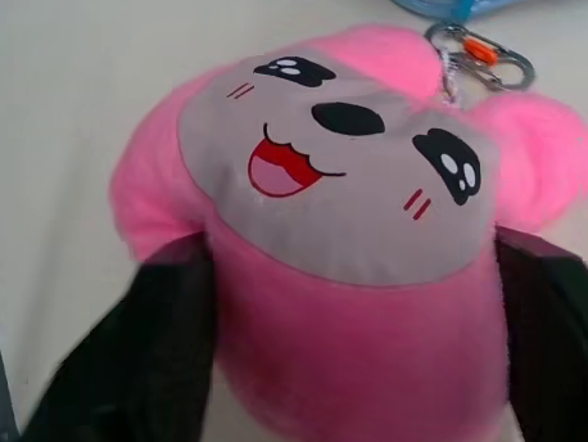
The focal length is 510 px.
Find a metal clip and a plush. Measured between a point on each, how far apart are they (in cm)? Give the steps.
Metal clip: pixel (480, 54), depth ≈ 14.9 cm
Plush: pixel (345, 195), depth ≈ 7.8 cm
Difference in the image plane ≈ 6.0 cm
Depth difference = 14.9 - 7.8 = 7.1 cm
Straight-line distance = sqrt(difference in the image plane^2 + depth difference^2) = sqrt(6.0^2 + 7.1^2) = 9.3 cm
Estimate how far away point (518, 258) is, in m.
0.080
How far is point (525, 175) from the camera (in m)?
0.097
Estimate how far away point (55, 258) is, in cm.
13.9
